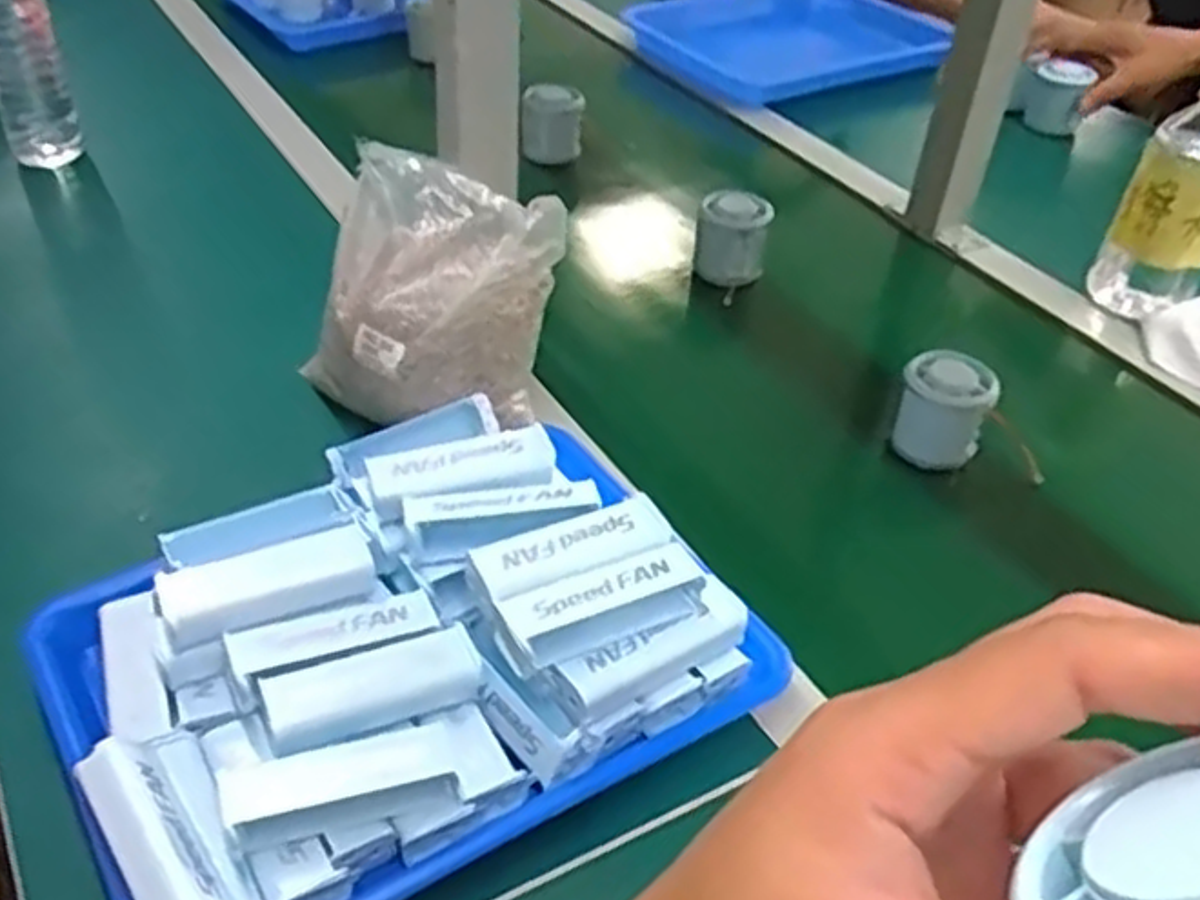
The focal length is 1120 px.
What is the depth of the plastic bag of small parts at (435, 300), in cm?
71.0
